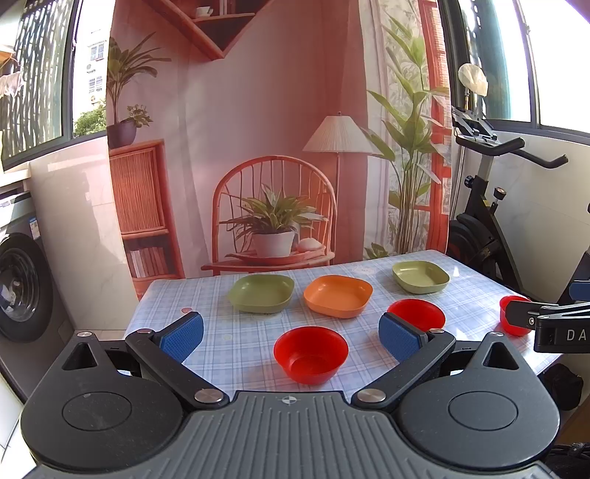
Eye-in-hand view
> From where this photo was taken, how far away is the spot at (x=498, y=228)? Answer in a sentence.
The depth of the spot at (x=498, y=228) is 867mm.
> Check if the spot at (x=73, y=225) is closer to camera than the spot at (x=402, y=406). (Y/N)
N
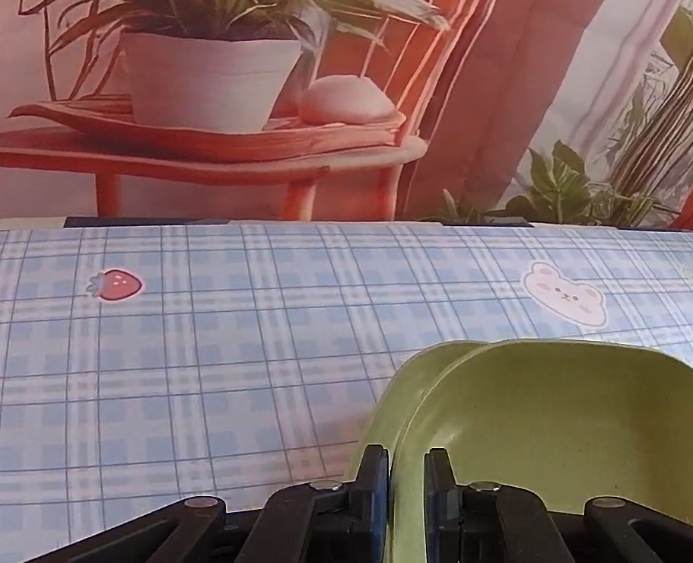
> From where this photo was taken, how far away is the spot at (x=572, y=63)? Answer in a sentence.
The depth of the spot at (x=572, y=63) is 501mm.
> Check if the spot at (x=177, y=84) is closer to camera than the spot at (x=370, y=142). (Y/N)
Y
